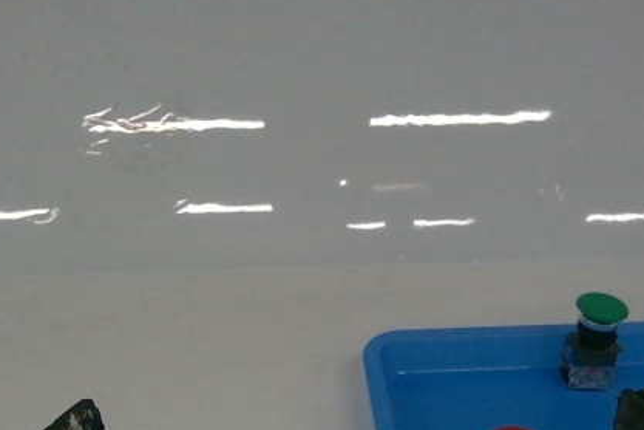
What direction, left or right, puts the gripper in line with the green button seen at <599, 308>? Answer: right
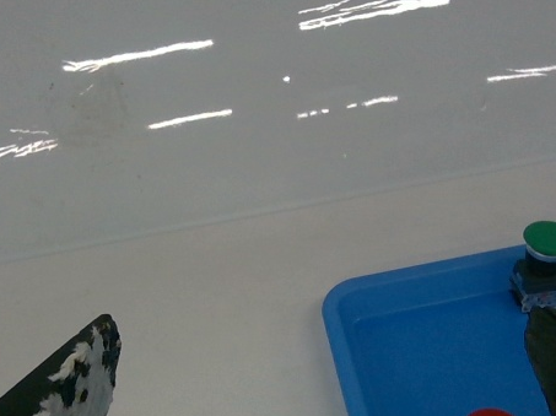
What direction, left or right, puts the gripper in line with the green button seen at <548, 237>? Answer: right
